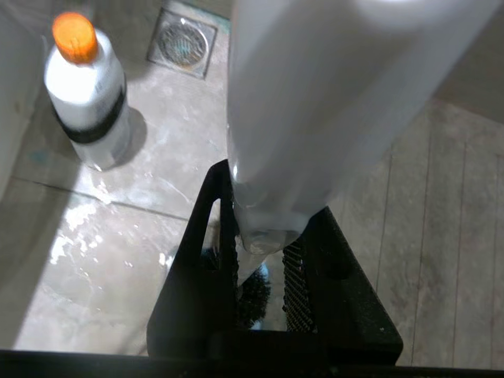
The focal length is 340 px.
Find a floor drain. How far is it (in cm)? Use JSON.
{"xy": [182, 42], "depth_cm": 56.5}
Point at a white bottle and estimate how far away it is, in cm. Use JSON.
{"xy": [84, 76], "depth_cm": 28.0}
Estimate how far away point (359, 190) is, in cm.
56.7
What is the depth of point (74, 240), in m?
0.468
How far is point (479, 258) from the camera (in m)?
0.600
